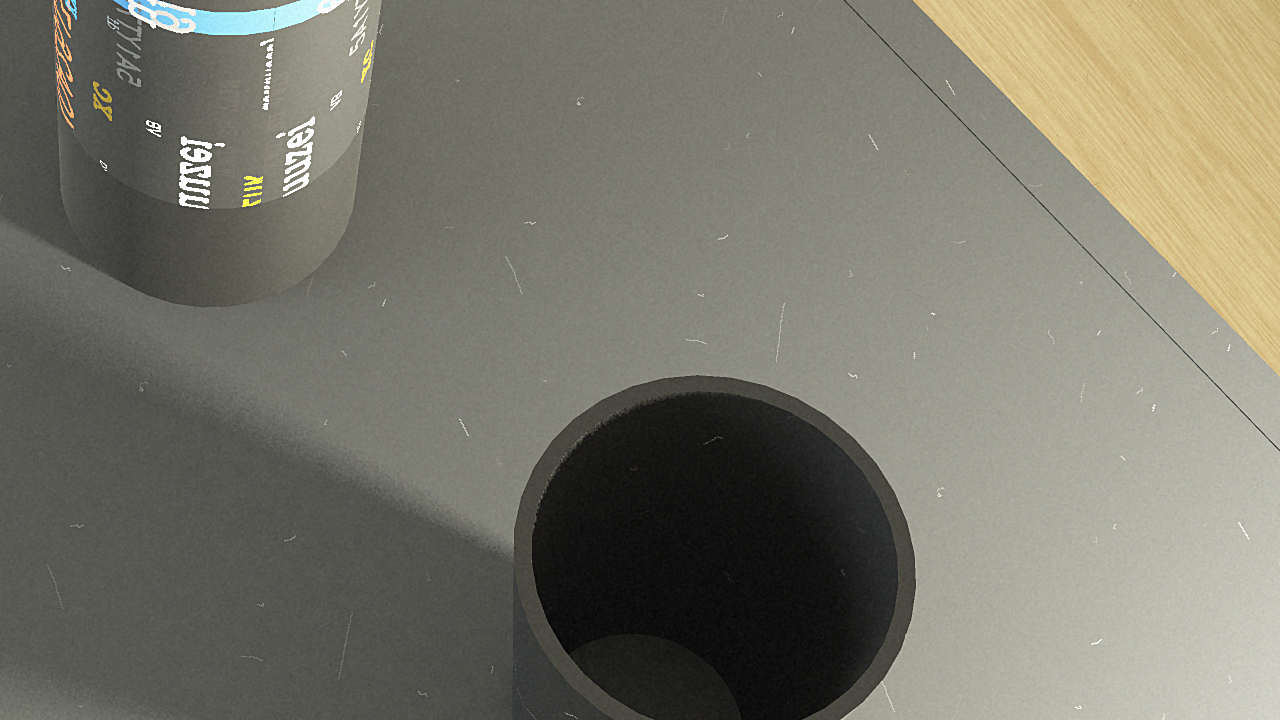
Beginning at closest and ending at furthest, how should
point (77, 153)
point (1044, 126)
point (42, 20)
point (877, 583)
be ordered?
point (877, 583) → point (77, 153) → point (42, 20) → point (1044, 126)

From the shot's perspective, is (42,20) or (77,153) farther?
(42,20)

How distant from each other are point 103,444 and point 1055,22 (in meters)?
1.464

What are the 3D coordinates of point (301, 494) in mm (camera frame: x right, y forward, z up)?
(-66, 576, -26)

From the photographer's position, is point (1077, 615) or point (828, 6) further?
point (828, 6)

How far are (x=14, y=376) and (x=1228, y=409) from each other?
0.816ft

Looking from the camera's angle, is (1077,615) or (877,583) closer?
(877,583)

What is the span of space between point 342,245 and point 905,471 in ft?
0.405

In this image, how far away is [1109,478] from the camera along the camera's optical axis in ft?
1.985

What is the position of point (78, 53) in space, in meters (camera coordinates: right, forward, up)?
(-0.101, 0.530, 0.055)

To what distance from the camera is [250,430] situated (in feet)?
1.905

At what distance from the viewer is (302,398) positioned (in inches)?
23.05

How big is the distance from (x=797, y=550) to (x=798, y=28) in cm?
16.0

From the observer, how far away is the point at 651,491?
0.524 metres

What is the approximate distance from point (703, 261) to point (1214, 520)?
118mm

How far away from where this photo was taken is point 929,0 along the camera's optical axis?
1.959 meters

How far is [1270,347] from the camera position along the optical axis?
73.89 inches

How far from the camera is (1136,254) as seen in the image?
0.630 metres

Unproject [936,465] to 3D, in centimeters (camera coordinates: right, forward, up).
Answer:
(6.0, 60.0, -2.1)

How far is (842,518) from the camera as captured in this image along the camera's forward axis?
1.664 ft

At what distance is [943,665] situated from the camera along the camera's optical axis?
1.904ft

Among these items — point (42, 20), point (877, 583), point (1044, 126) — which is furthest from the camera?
point (1044, 126)

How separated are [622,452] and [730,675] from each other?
0.075m
